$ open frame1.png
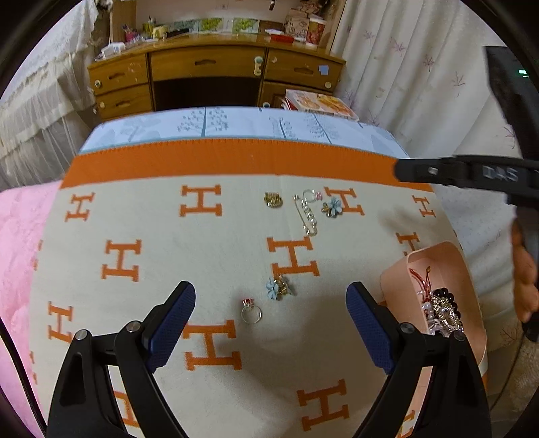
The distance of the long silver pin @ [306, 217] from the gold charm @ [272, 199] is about 4.2cm.
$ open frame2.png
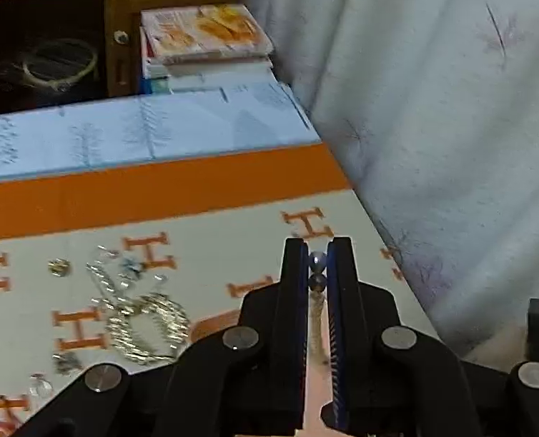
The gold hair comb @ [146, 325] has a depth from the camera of 39.1cm.
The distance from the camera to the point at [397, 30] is 57.3cm.
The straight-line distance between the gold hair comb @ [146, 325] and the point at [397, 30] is 50.9cm.
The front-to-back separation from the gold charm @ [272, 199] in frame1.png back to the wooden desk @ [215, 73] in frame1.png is 44.2cm.
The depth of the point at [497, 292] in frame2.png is 43.5cm.
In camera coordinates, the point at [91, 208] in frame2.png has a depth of 44.7cm.
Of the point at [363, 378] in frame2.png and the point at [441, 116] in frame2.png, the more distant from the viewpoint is the point at [441, 116] in frame2.png.
